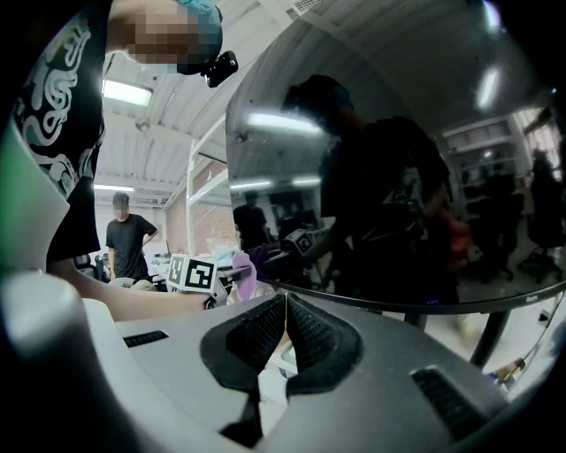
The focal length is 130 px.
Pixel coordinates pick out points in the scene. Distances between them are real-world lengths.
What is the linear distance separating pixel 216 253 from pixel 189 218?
0.48m

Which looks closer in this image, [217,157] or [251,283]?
[251,283]

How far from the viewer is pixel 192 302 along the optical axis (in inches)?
7.81

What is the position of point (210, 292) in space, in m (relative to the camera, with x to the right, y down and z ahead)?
(-0.146, 0.123, 0.220)

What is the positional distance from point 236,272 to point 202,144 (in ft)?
3.31

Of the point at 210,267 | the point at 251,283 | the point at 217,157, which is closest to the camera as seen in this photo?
the point at 210,267

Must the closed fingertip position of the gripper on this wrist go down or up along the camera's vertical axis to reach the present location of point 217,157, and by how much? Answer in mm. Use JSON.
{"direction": "up", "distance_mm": 672}

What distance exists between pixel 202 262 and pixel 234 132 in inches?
16.64

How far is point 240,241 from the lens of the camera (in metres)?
0.41

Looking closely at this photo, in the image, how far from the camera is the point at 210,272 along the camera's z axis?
0.23m

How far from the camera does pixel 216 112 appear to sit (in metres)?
1.40

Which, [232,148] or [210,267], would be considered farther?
[232,148]

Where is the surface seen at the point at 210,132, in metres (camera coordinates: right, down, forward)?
(-0.525, -0.649, 0.716)

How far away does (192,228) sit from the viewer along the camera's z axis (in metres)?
0.85

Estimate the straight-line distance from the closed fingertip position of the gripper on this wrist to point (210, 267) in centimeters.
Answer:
19.2

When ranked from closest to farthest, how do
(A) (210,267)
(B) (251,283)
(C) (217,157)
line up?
(A) (210,267)
(B) (251,283)
(C) (217,157)

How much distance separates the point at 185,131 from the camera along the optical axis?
5.075 ft

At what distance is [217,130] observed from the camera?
2.322 feet

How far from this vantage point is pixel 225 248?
2.025 feet

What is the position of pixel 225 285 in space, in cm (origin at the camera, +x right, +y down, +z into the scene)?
(-14.0, 13.0, 27.1)

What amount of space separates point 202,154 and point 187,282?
1136 mm

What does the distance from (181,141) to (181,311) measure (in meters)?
2.57

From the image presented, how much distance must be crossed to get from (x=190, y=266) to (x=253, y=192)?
0.726 ft

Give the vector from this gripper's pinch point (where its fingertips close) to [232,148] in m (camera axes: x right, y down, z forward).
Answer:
(-0.183, -0.328, 0.295)

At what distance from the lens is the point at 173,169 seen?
235.3 centimetres
